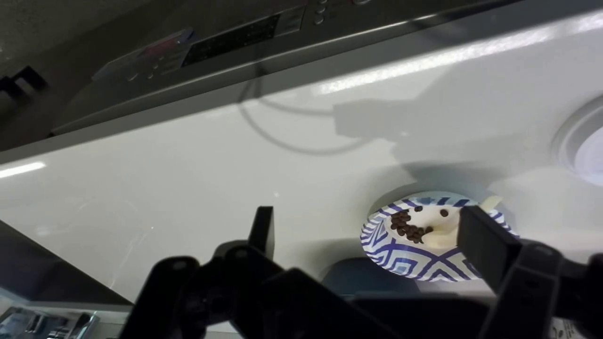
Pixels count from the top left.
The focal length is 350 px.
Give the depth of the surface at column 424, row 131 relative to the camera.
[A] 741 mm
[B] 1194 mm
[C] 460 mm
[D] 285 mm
D
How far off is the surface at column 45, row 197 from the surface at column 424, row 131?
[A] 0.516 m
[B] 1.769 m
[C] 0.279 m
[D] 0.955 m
A
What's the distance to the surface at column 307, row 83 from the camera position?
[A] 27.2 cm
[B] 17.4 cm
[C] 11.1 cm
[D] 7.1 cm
A
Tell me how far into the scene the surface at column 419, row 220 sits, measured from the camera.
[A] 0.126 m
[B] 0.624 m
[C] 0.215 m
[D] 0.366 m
D
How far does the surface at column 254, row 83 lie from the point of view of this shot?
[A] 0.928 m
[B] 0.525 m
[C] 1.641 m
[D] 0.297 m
D
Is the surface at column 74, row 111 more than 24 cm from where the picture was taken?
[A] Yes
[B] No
A
